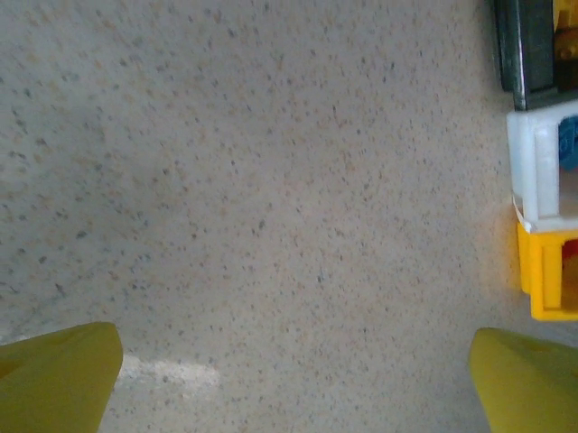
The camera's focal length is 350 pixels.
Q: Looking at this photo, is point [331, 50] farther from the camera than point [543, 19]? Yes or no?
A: no
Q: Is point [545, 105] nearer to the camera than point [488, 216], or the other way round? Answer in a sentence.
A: Point [545, 105] is nearer the lens.
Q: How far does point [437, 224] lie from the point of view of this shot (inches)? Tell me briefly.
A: Close to 12.0 in.
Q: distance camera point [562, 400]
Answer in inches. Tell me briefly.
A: 2.5 in from the camera.
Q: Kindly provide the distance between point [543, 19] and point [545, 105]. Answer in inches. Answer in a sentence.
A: My estimate is 2.5 in.
